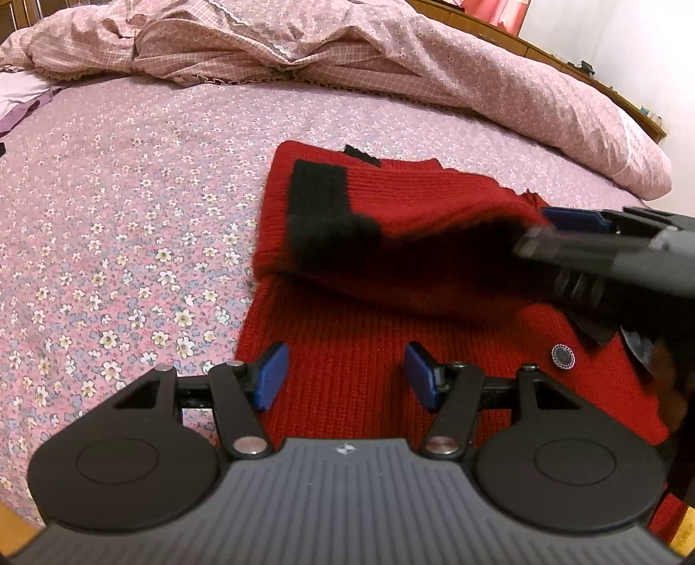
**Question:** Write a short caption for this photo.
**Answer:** Robot grippers folding a red knit on a bed.

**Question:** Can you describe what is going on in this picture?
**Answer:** A red knitted garment with black trim lies partly folded on a floral bedsheet, with a gripper in the foreground and another dark mechanical arm reaching in from the right.

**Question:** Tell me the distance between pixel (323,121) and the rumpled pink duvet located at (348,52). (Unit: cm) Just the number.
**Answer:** 16.6

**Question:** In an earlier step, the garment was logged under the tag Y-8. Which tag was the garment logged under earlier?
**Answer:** The garment was logged under the tag Y-8.

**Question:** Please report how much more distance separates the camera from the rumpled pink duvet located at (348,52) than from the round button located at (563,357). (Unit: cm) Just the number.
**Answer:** 24.7

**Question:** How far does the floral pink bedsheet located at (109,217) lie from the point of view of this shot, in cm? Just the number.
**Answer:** 20.3

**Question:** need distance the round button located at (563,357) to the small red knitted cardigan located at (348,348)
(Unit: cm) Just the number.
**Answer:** 16.0

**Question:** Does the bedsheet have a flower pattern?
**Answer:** Yes, the bedsheet is covered in small flowers.

